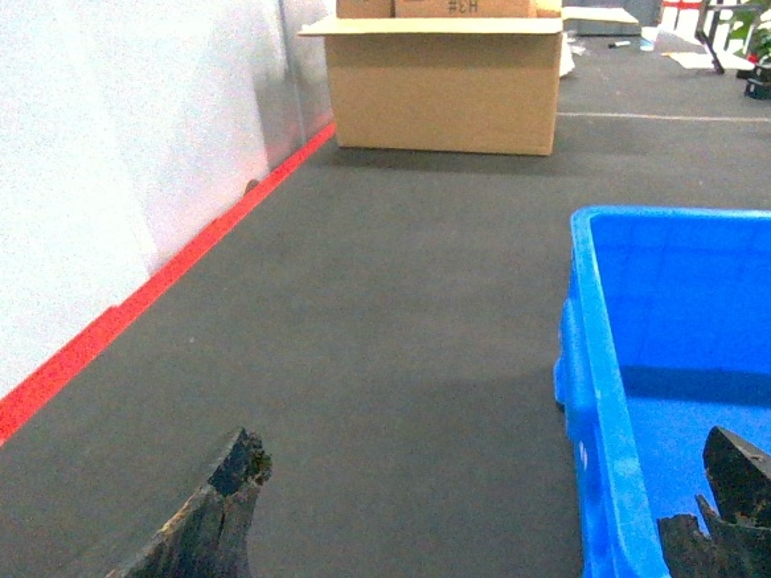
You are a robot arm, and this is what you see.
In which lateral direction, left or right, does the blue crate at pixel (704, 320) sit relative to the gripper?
right
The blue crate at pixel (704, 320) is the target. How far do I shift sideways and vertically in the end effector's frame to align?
right: 23 cm, down: 17 cm
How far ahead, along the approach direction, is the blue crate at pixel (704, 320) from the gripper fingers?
34 cm
